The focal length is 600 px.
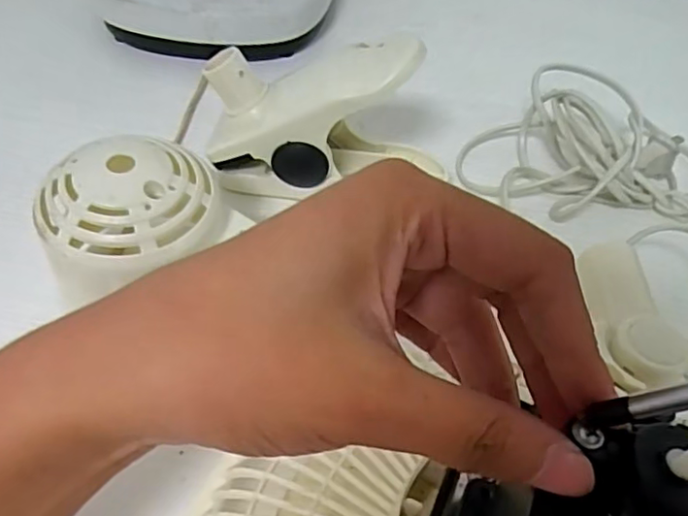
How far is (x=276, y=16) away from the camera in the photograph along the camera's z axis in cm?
44.4

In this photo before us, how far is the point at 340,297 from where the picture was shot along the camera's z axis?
0.416ft

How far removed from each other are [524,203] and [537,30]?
213mm

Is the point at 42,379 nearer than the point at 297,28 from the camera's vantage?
Yes

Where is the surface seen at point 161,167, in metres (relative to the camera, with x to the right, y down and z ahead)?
(-0.082, -0.041, 0.269)

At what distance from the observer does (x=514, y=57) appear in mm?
492

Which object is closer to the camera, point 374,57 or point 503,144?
point 374,57

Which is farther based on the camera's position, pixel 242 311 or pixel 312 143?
pixel 312 143

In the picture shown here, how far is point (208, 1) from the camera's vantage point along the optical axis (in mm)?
432

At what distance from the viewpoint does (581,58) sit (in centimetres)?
50.5

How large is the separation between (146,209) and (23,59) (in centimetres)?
27.7

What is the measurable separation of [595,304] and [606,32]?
361mm

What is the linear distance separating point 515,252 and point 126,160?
194 millimetres

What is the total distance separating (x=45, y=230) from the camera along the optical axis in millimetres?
257

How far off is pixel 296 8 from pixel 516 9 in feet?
0.684

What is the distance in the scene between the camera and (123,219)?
0.838ft

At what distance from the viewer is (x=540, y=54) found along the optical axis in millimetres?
500

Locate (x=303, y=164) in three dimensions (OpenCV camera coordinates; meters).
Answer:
(-0.023, -0.054, 0.343)

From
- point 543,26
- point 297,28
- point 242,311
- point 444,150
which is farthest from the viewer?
point 543,26

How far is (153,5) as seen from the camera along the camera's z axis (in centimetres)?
42.3

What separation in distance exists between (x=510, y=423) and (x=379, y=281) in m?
0.042

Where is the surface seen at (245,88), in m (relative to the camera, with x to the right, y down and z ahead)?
(-0.055, -0.095, 0.334)

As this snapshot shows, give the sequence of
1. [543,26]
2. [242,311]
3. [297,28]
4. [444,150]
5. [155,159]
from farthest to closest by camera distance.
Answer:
[543,26]
[297,28]
[444,150]
[155,159]
[242,311]
